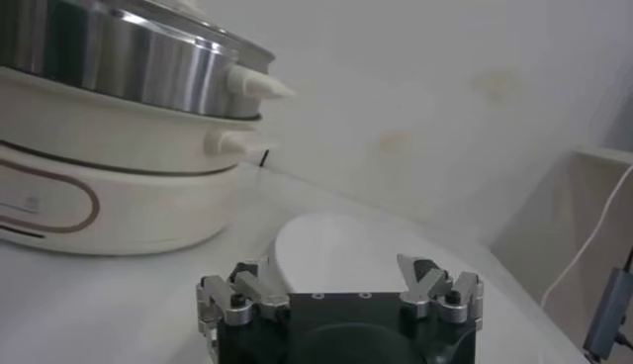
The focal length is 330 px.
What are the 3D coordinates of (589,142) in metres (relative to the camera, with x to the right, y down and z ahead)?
(0.556, -0.093, 0.661)

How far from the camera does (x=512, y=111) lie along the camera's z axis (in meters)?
0.661

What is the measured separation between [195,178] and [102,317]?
135 millimetres

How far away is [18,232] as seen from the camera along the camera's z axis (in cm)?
25.9

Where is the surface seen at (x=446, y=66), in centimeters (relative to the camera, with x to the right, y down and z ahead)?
(25.7, -24.4, 65.4)

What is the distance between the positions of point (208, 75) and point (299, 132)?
0.443m

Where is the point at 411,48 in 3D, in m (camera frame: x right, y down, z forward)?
(0.187, -0.280, 0.653)

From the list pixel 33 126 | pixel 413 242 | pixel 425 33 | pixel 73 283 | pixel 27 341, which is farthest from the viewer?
pixel 425 33

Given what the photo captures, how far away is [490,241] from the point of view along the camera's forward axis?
73.1cm

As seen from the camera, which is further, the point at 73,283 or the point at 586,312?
the point at 586,312

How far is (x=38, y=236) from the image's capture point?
261 mm

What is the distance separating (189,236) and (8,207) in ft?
0.466

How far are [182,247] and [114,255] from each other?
6.6 centimetres

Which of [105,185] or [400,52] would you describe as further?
[400,52]

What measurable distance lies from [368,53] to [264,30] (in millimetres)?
222

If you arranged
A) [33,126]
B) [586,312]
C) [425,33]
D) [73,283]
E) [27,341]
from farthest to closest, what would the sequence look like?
[586,312], [425,33], [73,283], [33,126], [27,341]

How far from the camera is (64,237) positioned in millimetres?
265

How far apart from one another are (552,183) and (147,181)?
762 millimetres

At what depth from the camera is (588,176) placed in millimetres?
670

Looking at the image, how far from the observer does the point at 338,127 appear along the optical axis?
2.313ft

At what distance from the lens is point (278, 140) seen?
2.377ft

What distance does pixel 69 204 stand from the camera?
0.840 ft

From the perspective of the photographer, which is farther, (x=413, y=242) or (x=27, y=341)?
(x=413, y=242)
